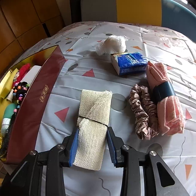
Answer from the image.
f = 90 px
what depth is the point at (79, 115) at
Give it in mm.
120 mm.
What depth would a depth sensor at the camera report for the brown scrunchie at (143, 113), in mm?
116 mm.
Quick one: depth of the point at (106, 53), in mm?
203 mm.
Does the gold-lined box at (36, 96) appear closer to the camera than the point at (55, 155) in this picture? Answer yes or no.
No.
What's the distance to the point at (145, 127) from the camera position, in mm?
102 mm.
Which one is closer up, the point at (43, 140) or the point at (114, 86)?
The point at (43, 140).
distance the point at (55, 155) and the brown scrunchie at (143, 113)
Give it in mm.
115 mm.
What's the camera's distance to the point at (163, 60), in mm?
203 mm.
